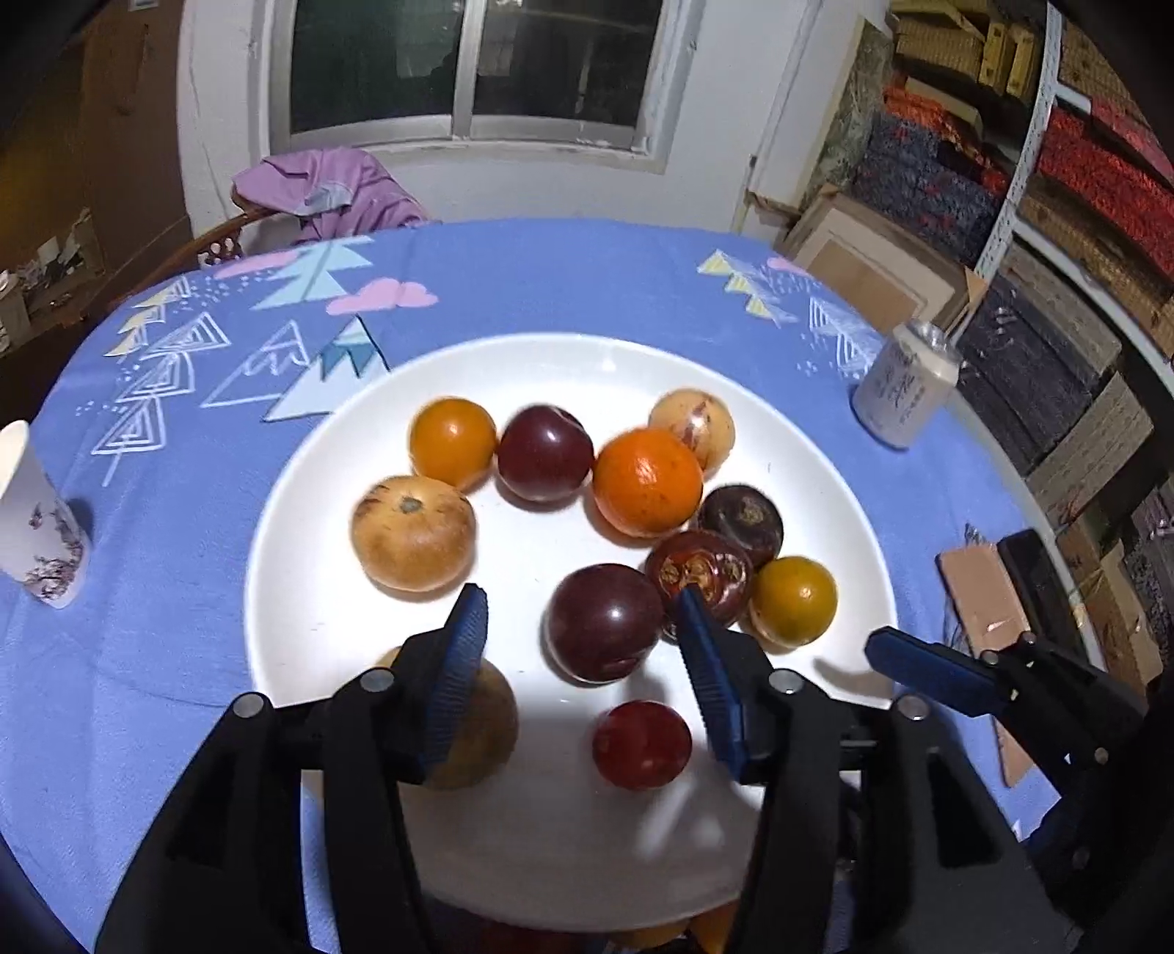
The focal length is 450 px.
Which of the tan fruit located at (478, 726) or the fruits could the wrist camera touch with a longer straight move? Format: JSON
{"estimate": "the fruits"}
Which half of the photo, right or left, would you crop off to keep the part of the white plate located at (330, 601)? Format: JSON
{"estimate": "right"}
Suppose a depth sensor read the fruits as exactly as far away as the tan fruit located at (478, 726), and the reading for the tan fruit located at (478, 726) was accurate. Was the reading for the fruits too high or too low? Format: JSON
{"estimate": "too low"}
